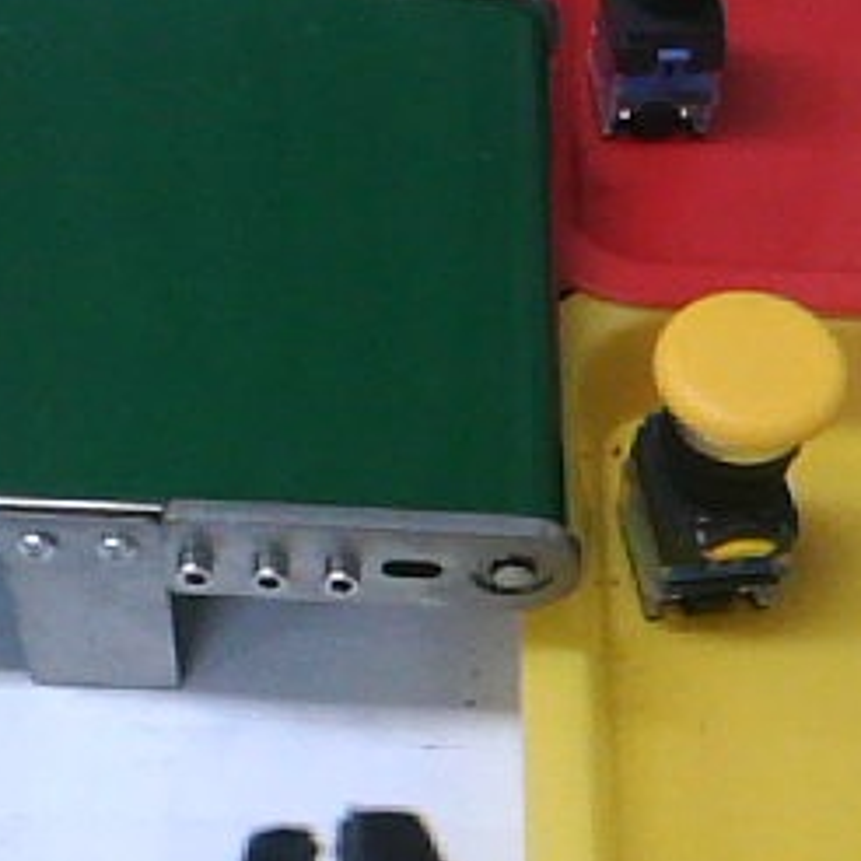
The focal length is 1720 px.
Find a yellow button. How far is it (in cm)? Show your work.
Pixel: (750, 376)
Edge pixels: (696, 302), (804, 440)
Apparent size = sqrt((804 - 696)**2 + (440 - 302)**2) = 175 px
True size ~ 3.6 cm
Distance = focal length * true size / apparent size = 1720 * 3.6 / 175 = 35.4 cm
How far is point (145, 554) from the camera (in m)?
0.336
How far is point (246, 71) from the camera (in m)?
0.393
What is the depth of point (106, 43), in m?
0.397
